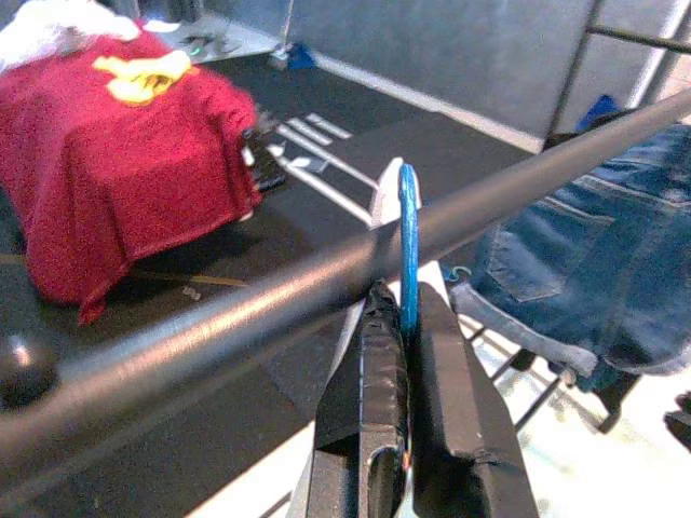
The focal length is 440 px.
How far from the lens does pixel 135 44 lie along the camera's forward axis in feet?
4.380

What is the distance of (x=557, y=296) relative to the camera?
547 millimetres

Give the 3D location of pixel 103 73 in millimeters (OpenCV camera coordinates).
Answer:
(-693, -515, 1214)

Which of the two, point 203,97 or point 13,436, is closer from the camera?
point 13,436

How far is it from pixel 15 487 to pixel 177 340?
0.042 m

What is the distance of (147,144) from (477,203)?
1.136 metres

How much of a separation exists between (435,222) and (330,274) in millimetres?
48

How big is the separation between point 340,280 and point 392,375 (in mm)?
53

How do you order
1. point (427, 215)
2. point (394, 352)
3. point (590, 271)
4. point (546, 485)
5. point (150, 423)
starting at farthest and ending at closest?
point (546, 485) → point (590, 271) → point (427, 215) → point (150, 423) → point (394, 352)

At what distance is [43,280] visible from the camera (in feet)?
3.752

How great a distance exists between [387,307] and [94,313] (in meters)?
1.308

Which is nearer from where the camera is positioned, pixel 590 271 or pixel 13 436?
pixel 13 436

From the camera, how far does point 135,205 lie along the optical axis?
3.539 feet

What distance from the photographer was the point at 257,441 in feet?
3.238

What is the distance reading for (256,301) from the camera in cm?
10.9

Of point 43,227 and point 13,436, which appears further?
point 43,227

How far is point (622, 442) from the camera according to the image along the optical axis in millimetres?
1109

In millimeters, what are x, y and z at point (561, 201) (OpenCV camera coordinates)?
(247, -65, 505)

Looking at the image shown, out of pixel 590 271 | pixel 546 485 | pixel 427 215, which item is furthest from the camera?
pixel 546 485

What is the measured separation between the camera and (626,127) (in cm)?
24.5

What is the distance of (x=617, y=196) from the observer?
49.3cm

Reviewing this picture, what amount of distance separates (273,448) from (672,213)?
874 mm

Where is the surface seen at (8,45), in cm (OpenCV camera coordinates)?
(-103.4, -63.9, 131.5)
